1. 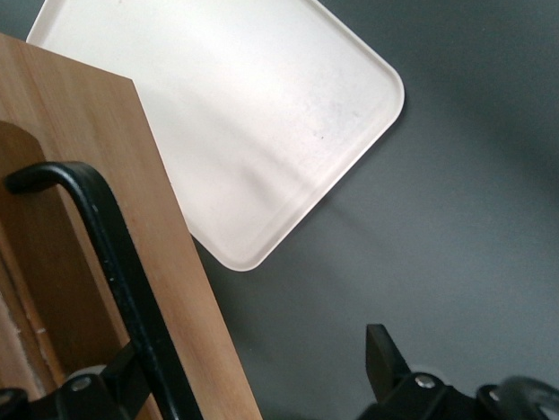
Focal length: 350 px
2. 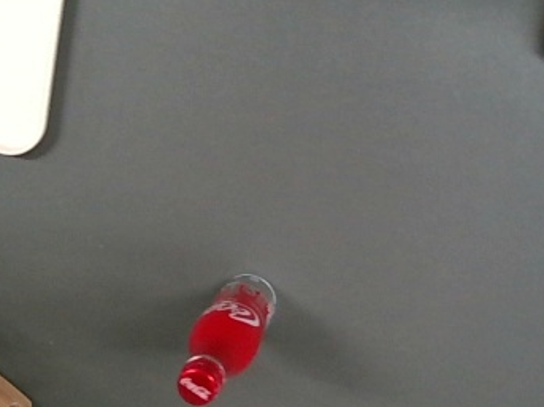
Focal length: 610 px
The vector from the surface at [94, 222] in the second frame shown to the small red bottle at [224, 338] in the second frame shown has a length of 207mm.
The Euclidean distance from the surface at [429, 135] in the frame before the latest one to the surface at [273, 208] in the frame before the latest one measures 172mm.
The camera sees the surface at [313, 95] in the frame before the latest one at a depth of 348mm.
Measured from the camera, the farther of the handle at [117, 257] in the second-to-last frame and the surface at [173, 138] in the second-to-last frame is the surface at [173, 138] in the second-to-last frame.
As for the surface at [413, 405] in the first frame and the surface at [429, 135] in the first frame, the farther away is the surface at [429, 135] in the first frame.
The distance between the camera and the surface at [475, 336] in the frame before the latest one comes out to 350mm.
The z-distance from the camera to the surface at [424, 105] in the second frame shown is 528mm.
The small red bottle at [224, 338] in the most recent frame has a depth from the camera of 438mm.
